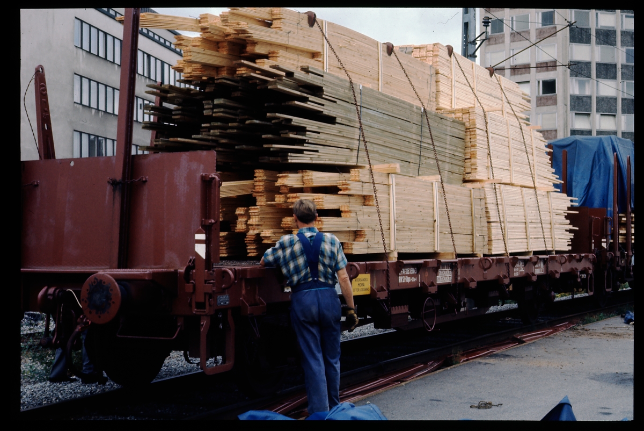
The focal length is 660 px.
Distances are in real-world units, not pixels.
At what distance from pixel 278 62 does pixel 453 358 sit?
4.43 meters

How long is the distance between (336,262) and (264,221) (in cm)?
169

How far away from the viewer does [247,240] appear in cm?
705

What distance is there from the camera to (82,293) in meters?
5.19

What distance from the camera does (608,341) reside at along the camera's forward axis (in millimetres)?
10422

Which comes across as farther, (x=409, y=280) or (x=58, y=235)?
(x=409, y=280)

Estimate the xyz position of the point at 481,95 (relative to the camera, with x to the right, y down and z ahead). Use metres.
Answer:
(2.60, -1.95, 10.80)

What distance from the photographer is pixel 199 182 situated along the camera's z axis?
5.34 metres

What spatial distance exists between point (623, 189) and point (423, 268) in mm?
11128

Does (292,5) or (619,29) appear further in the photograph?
(619,29)

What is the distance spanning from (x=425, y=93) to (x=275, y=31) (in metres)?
2.99

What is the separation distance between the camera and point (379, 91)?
780 cm

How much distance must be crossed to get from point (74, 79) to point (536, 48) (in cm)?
3562

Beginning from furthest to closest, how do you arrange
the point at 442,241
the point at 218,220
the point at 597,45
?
the point at 597,45
the point at 442,241
the point at 218,220

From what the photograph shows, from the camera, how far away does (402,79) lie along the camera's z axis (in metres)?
8.73

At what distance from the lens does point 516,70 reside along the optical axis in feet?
177

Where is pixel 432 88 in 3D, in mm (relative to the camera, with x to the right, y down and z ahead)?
(1577, -1806, 9445)

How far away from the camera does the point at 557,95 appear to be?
51812 millimetres

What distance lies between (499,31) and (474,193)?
49.6 metres

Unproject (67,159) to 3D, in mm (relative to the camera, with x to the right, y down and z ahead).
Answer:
(-2311, -510, 6039)

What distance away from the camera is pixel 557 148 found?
54.6 feet

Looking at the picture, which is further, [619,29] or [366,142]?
[619,29]

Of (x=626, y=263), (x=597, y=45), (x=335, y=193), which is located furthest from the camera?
(x=597, y=45)
